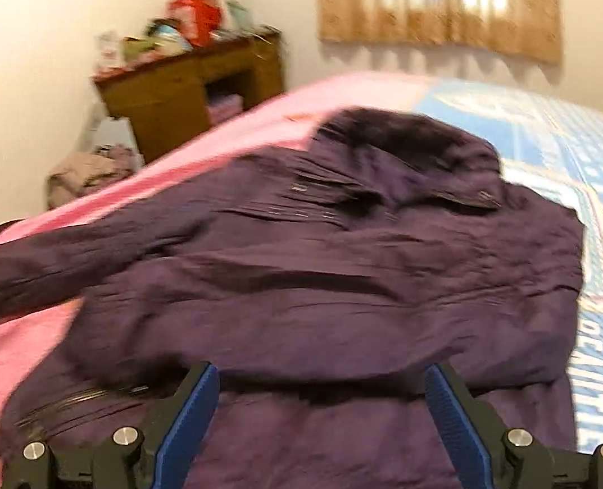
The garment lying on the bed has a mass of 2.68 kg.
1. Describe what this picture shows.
A dark purple jacket lies spread out on a bed with pink and blue-and-white coverings, with a wooden desk and a curtain in the background and two gripper fingers at the bottom edge.
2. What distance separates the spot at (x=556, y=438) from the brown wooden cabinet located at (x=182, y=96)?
185.4 centimeters
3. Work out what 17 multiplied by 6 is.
17 multiplied by 6 is 102.
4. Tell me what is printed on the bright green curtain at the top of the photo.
The curtain isn't bright green; it is tan or golden-brown, with a faint pattern.
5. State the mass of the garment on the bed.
2.68 kg
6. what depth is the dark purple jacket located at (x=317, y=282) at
25.0 centimeters
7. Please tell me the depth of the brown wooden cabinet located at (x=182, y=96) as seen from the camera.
159.1 centimeters
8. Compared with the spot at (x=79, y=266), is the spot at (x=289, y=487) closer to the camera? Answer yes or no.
yes
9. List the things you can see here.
A jacket, a bed, a wooden desk with items on it, a patterned curtain and two gripper fingers.
